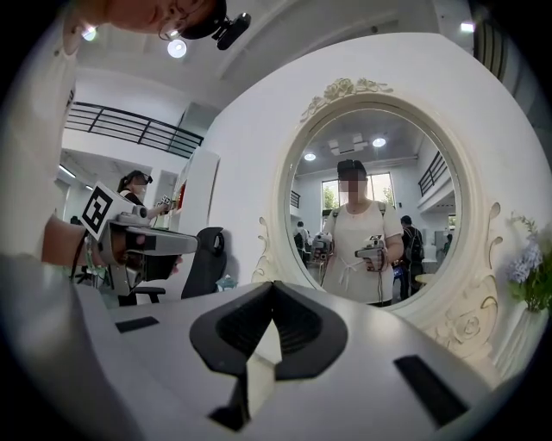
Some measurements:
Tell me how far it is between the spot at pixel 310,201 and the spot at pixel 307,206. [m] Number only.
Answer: 0.016
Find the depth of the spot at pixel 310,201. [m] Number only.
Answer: 0.376
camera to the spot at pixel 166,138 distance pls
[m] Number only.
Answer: 2.546
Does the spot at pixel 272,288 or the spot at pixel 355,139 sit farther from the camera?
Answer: spot at pixel 355,139
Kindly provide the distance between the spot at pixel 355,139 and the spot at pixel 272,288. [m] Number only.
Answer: 0.423
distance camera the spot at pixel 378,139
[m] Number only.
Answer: 0.270
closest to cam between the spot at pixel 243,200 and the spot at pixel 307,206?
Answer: spot at pixel 307,206
